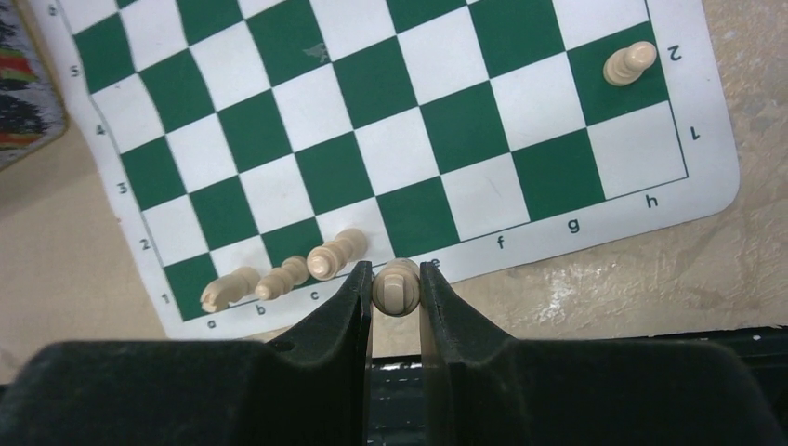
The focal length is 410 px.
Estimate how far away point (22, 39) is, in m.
0.238
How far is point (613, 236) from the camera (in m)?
0.199
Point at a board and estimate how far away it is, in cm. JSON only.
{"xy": [422, 123], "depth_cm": 20.7}
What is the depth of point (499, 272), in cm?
21.4
